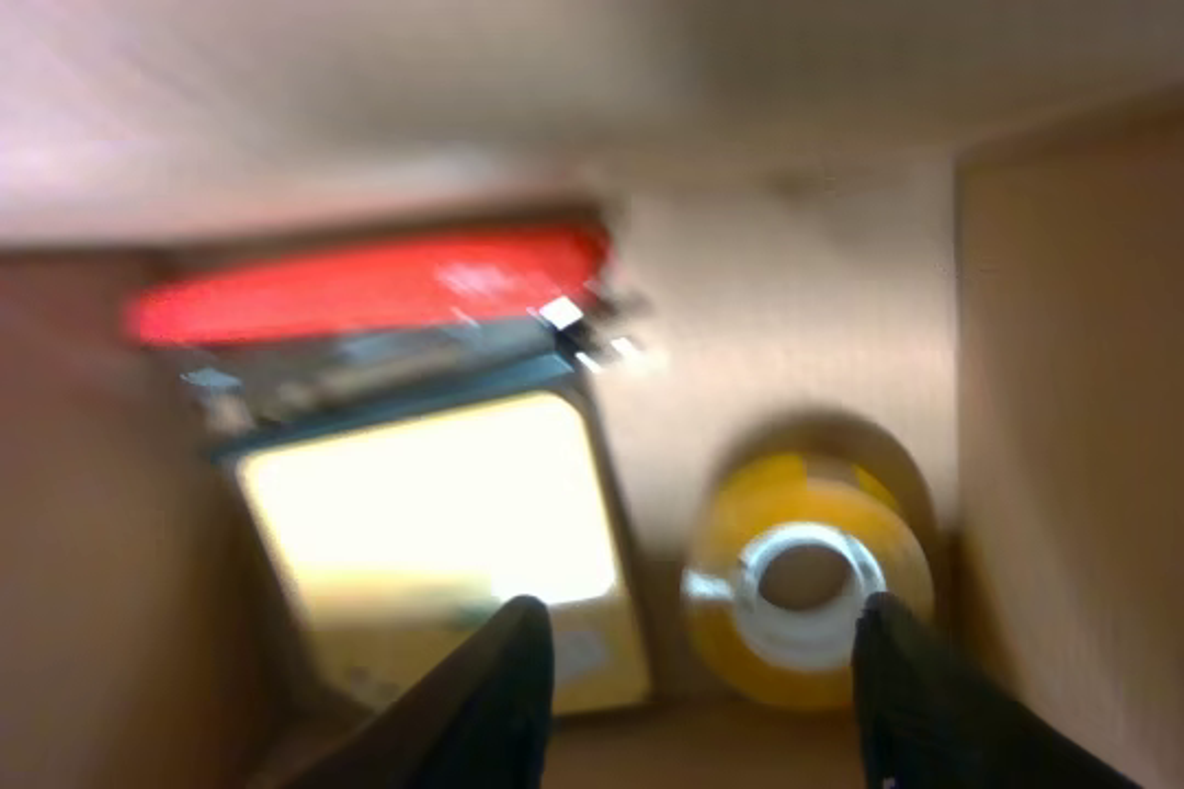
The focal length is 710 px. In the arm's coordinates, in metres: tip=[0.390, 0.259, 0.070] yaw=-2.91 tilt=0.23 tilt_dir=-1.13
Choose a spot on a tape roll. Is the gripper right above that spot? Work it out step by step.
Tape roll: at (797, 502)
Going straight down, the gripper lands at: (712, 472)
Error right in the picture ≈ 0.019 m
Error up in the picture ≈ -0.001 m
Picture right, in the arm's axes = (cos(yaw), sin(yaw)) = (cos(-2.91), sin(-2.91)) = (-0.973, -0.230)
Picture up, in the arm's axes = (-sin(yaw), cos(yaw)) = (0.230, -0.973)
Move = error right × picture right + error up × picture up = 0.019 × (-0.973, -0.230) + (-0.001) × (0.230, -0.973) = (-0.019, -0.003) m
New position = tip + move = (0.390, 0.259) + (-0.019, -0.003) = (0.371, 0.256) m
Distance to move = √((-0.019)² + (-0.003)²) = 0.019 m
Lined up (within 0.02 m)? 0.019 < 0.02, so yes
